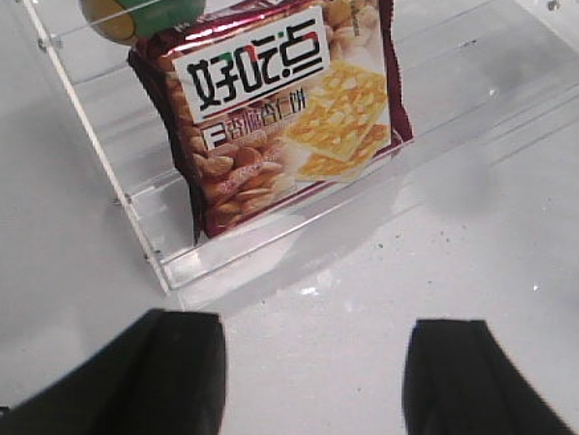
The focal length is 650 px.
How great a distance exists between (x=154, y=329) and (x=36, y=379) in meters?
0.27

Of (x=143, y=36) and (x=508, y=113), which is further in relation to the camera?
(x=508, y=113)

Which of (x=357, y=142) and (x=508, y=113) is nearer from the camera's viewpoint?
(x=357, y=142)

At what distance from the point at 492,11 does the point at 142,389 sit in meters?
0.48

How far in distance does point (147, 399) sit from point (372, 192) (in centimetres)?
32.8

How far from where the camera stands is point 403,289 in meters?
0.37

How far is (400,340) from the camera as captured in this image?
35.4 cm

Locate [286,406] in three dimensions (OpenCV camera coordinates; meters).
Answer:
(-0.001, 0.097, 0.336)

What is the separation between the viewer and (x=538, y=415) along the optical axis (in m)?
0.09

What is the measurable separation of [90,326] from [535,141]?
0.990ft

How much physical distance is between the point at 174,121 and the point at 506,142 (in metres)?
0.23

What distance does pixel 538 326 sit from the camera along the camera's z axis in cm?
35.6

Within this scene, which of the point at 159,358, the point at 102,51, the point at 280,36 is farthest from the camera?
the point at 102,51

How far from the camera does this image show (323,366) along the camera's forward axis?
1.139 ft

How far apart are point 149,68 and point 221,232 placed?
0.10 metres

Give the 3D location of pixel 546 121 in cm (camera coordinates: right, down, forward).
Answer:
(17.6, -6.6, 43.7)

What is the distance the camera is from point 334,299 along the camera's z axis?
36.9cm

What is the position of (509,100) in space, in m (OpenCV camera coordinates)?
(0.154, -0.082, 0.448)

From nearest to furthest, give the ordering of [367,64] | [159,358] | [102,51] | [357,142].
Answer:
[159,358] < [367,64] < [357,142] < [102,51]

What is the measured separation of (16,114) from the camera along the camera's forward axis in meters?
0.45

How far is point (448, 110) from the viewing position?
1.457 feet

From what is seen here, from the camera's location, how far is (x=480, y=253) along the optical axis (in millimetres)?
382

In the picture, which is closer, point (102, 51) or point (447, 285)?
point (447, 285)
